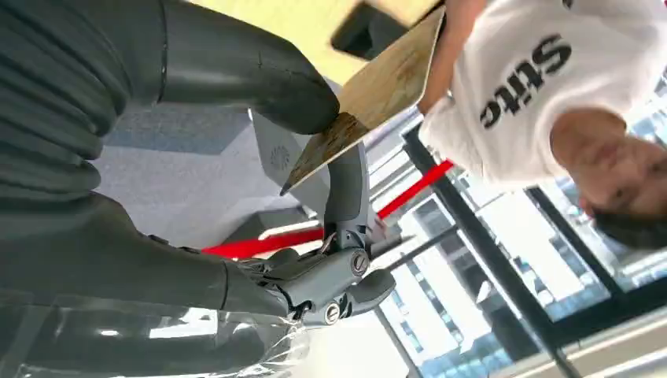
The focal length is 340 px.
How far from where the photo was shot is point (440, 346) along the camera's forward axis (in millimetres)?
3448

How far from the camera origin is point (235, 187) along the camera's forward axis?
259.5cm

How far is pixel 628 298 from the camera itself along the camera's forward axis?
2.661 metres

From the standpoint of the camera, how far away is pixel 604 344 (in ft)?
9.155

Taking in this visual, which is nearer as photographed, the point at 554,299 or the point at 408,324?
the point at 554,299

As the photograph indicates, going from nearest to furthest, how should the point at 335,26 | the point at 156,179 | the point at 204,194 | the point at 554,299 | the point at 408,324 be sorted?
the point at 335,26
the point at 156,179
the point at 204,194
the point at 554,299
the point at 408,324

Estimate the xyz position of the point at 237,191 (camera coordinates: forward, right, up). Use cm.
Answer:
(268.1, -76.5, -0.4)

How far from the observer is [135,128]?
1.465 meters

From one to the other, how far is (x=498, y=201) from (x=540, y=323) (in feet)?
3.684

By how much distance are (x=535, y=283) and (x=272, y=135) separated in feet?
9.359

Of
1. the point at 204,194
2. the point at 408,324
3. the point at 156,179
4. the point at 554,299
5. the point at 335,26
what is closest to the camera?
the point at 335,26

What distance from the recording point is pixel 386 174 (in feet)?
12.720

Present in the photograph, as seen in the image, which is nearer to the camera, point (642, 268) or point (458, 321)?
point (642, 268)

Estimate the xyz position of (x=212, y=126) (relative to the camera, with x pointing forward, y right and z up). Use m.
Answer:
(1.769, -0.633, 0.338)

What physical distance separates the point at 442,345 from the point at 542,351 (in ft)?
2.900

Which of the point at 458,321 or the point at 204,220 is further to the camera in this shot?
the point at 458,321

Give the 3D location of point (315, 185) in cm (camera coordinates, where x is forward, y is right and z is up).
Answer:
(126.2, -6.8, 2.2)

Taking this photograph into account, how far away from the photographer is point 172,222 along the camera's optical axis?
2472 millimetres

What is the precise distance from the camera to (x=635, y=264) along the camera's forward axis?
265.4 centimetres

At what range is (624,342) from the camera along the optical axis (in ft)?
8.968

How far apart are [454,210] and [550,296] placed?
1.101 meters

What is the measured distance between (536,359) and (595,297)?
76.8cm

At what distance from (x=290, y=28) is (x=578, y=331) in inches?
136.11
